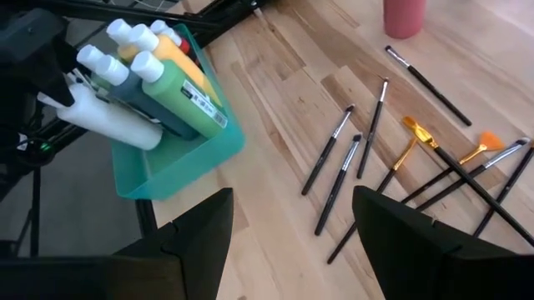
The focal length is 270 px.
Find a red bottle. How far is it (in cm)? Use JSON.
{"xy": [401, 32], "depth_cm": 36.1}
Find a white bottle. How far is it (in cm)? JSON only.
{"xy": [101, 117], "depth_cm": 35.2}
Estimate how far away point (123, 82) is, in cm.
32.1
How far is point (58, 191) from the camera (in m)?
1.824
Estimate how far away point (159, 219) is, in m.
0.404
